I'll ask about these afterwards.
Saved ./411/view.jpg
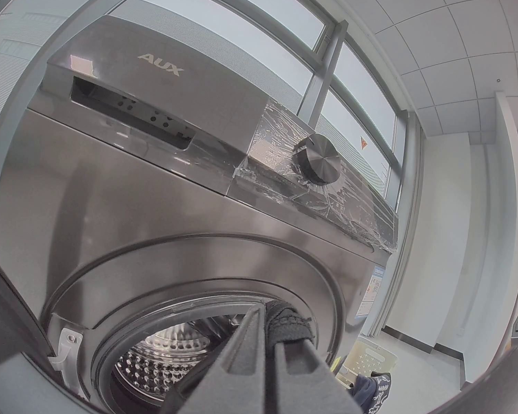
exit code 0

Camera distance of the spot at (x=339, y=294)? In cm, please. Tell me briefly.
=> 24.5cm or so.
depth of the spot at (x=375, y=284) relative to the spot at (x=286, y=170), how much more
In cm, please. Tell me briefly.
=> 12.7cm.
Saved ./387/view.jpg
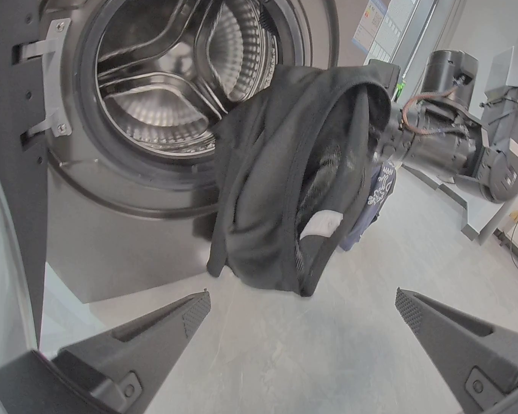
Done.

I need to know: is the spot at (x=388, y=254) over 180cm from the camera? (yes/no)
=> no
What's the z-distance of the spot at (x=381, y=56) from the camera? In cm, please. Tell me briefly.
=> It's about 122.8cm away.
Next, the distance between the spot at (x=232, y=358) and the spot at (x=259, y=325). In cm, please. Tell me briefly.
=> Close to 10.5cm.
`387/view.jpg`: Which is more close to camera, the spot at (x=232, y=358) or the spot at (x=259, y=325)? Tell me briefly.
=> The spot at (x=232, y=358) is closest.
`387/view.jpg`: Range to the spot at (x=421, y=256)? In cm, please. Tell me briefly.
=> Around 77.3cm.
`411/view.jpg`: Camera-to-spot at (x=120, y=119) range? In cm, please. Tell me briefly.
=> Roughly 11.3cm from the viewpoint.
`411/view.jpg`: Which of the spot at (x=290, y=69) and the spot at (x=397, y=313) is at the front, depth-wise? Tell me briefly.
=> Should be the spot at (x=290, y=69).
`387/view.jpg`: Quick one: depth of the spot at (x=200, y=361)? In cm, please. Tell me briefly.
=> It's about 36.6cm away.
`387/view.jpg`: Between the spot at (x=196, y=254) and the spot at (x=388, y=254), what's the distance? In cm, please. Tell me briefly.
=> About 77.6cm apart.
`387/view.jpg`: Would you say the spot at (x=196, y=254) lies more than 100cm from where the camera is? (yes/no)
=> no
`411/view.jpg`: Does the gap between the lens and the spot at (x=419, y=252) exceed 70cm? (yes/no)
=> yes
